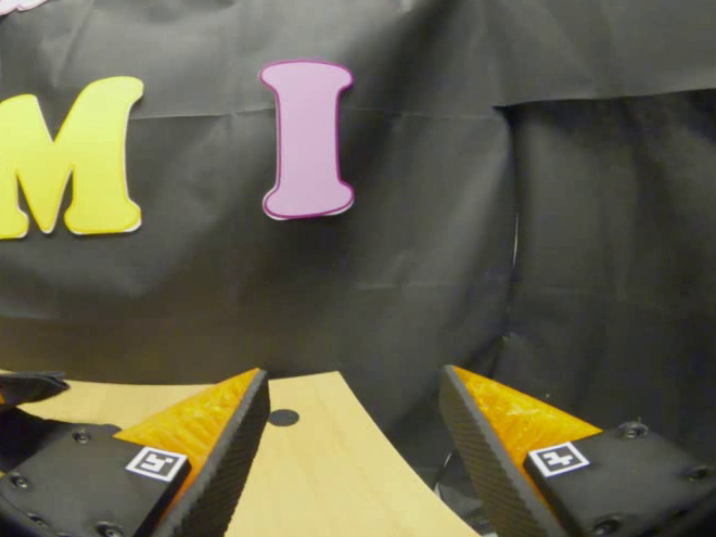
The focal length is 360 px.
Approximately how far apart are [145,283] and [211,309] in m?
0.138

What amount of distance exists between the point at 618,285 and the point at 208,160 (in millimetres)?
845

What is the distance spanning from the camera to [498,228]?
791 millimetres

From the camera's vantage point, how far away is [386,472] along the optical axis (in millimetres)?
423

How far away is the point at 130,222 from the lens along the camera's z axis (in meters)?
0.533

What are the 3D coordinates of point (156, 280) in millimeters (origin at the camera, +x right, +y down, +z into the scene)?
(-369, 32, 571)

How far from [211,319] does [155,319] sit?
11.2 cm

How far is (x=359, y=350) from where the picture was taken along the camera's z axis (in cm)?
77.2

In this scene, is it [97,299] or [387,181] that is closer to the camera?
[97,299]

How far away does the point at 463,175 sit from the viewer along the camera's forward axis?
74.9 centimetres

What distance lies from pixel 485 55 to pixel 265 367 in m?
0.981

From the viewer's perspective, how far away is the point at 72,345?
0.529 metres

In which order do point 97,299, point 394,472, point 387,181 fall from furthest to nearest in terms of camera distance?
point 387,181 > point 97,299 > point 394,472

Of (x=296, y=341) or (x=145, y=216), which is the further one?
(x=296, y=341)

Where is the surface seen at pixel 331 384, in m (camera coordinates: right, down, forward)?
(-0.053, 0.273, 0.688)

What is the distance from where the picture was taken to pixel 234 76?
551mm

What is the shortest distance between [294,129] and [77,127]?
0.431 m

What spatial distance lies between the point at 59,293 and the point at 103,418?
28.2 centimetres

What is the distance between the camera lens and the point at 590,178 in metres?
0.593

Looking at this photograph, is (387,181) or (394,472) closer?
(394,472)

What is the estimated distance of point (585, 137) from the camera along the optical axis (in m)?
0.578

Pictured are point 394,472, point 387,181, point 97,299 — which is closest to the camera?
point 394,472

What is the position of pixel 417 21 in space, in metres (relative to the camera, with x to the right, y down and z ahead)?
(0.144, -0.644, 0.616)
